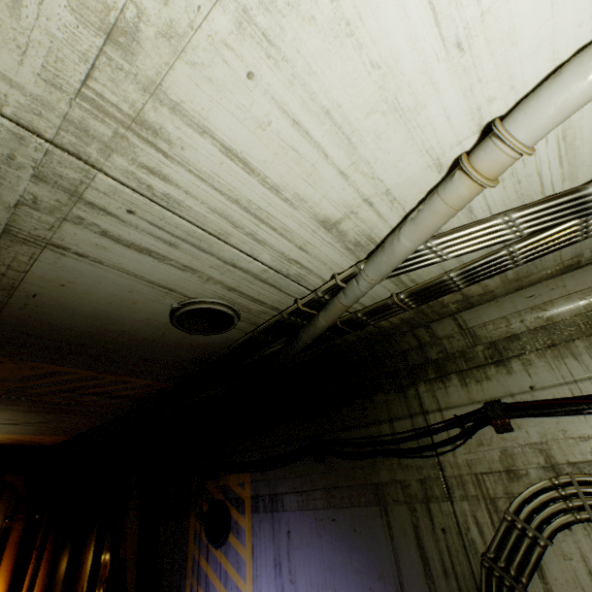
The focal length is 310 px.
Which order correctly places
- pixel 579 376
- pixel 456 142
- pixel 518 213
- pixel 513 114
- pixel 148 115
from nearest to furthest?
1. pixel 148 115
2. pixel 513 114
3. pixel 456 142
4. pixel 518 213
5. pixel 579 376

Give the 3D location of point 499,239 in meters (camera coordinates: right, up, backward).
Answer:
(1.91, 0.54, -2.95)

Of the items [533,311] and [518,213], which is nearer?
[518,213]

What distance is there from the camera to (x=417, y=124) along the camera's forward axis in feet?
6.63

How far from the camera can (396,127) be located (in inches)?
79.5

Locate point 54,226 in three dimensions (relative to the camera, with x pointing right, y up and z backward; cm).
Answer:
(-191, 55, -242)

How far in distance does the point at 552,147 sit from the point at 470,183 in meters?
0.74

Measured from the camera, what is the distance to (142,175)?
2114 mm

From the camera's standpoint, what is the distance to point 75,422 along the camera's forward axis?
7869mm

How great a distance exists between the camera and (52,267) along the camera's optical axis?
2.82 meters

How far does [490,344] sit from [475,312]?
1.63 ft

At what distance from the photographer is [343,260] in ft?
10.5

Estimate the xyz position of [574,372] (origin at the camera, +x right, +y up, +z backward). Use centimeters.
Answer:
(340, -92, -388)

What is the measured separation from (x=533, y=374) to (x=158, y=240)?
15.6ft

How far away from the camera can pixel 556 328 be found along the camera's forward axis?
4.13 meters

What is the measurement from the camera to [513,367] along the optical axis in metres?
4.28

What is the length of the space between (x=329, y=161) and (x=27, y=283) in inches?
121

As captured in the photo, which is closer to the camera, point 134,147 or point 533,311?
point 134,147

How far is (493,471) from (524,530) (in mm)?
608

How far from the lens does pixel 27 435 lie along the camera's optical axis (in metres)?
8.54

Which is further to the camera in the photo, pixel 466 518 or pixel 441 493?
pixel 441 493

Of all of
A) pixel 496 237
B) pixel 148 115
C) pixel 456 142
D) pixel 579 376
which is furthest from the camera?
pixel 579 376

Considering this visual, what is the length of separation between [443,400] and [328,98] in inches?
175
